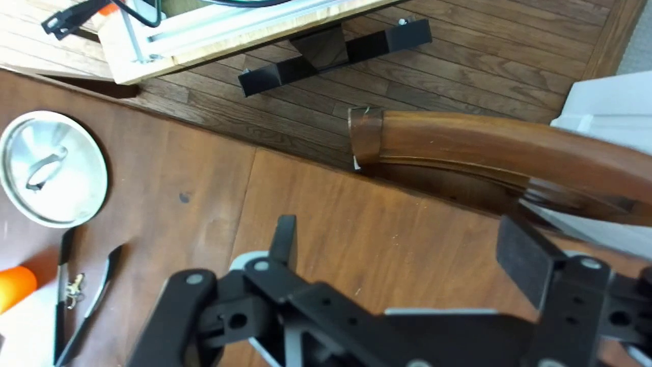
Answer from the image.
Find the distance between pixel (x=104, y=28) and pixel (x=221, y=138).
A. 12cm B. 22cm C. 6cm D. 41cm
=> B. 22cm
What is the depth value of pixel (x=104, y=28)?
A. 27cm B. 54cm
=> B. 54cm
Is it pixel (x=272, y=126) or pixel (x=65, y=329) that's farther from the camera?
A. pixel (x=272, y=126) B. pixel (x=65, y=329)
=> A. pixel (x=272, y=126)
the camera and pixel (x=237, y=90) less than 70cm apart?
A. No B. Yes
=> A. No
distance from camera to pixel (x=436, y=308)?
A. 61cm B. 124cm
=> A. 61cm
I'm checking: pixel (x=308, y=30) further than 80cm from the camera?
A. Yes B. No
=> B. No
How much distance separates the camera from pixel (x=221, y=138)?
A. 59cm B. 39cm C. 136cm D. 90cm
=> A. 59cm
